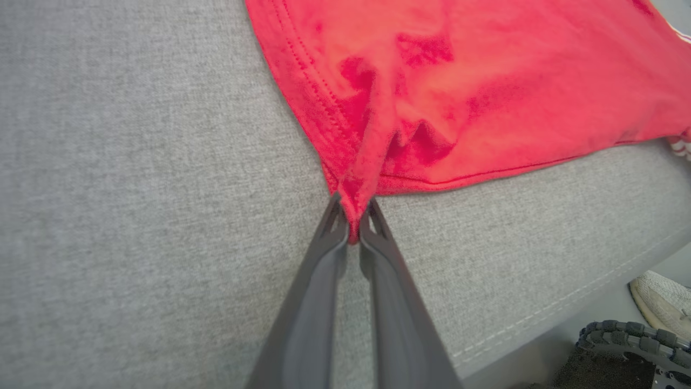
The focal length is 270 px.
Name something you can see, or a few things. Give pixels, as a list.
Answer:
- pale shoe (661,294)

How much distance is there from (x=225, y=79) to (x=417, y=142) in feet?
0.281

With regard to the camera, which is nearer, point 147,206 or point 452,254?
point 147,206

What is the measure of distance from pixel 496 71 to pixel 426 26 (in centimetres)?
4.5

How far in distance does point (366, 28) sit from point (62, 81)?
5.11 inches

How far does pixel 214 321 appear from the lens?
83mm

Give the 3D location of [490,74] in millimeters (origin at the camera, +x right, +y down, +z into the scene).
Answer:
(78, -60, 139)

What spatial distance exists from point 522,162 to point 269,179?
0.408 ft

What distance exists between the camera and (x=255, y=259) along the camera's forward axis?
0.300ft

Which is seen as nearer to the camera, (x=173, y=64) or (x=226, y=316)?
(x=226, y=316)

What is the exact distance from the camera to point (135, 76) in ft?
0.328

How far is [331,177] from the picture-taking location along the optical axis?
0.346ft

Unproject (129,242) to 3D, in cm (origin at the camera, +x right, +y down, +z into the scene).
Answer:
(-7.0, 1.9, 8.3)

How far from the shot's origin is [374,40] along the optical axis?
125 millimetres

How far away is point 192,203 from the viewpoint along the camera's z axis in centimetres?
9.1

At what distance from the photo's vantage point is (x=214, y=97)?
0.343 feet

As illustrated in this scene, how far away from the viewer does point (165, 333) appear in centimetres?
7.9

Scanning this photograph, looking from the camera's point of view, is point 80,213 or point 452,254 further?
point 452,254
